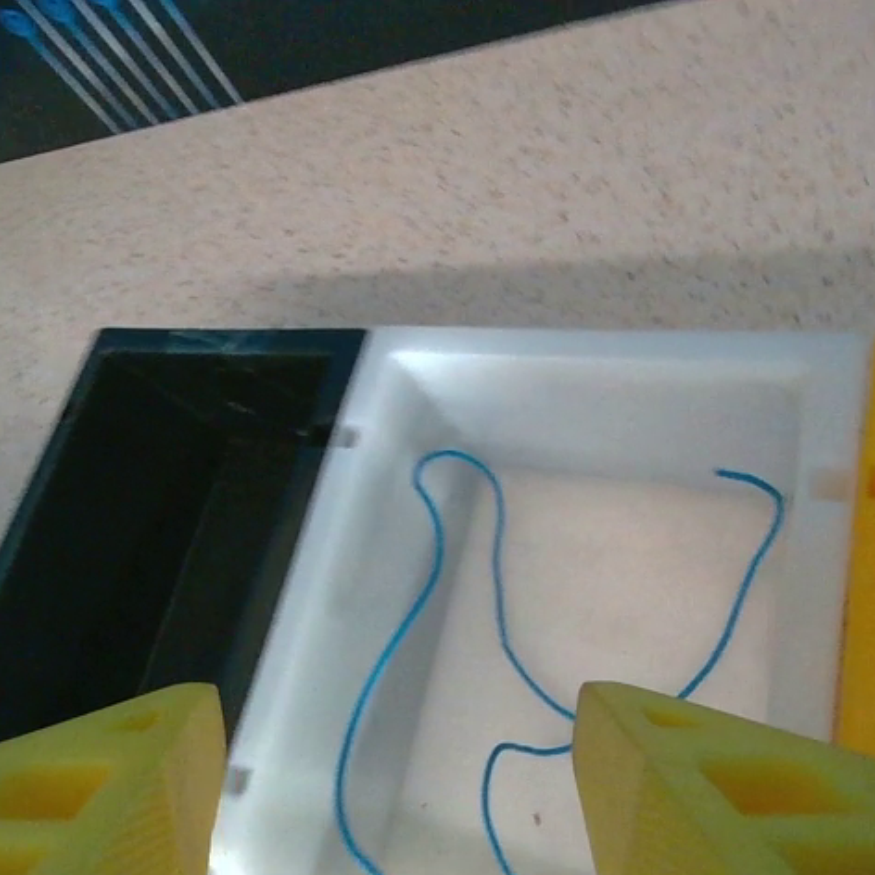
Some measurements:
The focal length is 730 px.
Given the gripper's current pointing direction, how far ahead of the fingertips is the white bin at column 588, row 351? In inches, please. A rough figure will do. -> About 4in.
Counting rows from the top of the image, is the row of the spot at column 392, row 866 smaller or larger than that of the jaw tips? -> Larger.
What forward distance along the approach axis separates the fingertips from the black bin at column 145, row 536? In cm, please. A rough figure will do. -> About 17cm.
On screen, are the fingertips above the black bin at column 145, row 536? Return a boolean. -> False.
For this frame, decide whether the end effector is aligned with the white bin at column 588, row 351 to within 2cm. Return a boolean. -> False
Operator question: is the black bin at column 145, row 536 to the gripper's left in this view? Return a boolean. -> True
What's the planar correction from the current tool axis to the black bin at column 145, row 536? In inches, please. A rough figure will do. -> Left by 4in; down by 3in.
